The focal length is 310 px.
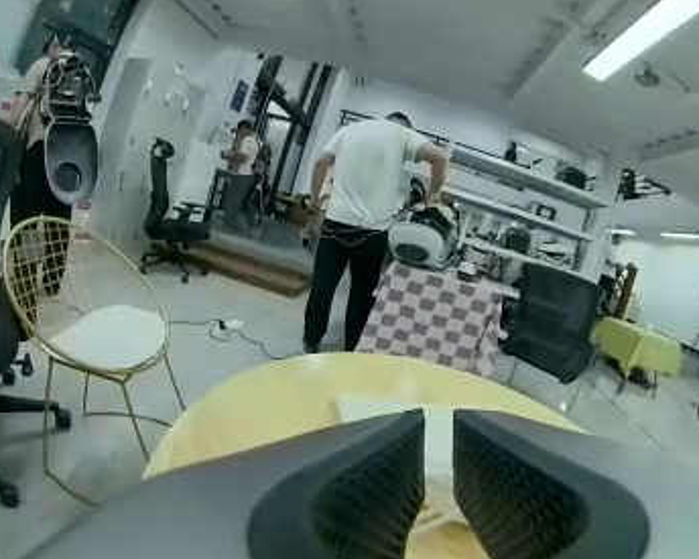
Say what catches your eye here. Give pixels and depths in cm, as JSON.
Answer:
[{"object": "person", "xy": [364, 220], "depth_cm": 185.9}]

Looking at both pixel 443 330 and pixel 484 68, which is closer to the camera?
pixel 443 330

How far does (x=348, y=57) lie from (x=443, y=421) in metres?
4.194

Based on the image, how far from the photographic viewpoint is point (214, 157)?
13.188 feet

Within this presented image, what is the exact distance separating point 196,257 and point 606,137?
521.7cm

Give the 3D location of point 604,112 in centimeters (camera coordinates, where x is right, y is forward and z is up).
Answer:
(282.8, 245.1, 197.4)

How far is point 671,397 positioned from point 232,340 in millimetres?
4583

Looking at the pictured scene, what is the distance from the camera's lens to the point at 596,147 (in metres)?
3.003

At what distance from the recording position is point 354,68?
3405 mm

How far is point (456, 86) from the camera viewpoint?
324.1cm

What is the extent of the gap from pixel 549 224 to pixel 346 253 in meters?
2.240

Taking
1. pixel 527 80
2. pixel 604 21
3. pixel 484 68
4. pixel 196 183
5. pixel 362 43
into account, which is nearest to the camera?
pixel 604 21

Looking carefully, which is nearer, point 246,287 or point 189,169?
point 246,287

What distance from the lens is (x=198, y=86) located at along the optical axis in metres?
3.241

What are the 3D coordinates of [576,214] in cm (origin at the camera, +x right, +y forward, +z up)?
(284.1, 315.4, 83.9)

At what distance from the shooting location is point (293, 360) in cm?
48.3

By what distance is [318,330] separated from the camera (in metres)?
2.112

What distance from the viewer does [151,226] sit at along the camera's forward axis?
2.705 metres
